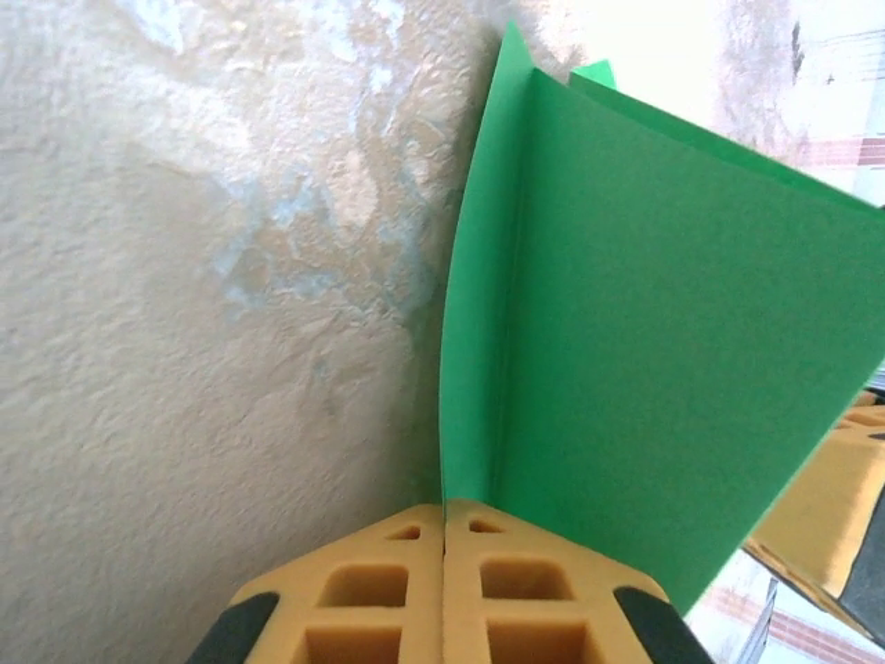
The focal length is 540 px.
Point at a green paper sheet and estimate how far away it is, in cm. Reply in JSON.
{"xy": [665, 300], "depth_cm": 8.0}
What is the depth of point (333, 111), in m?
0.08
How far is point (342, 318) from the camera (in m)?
0.08
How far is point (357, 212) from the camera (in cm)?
8.3
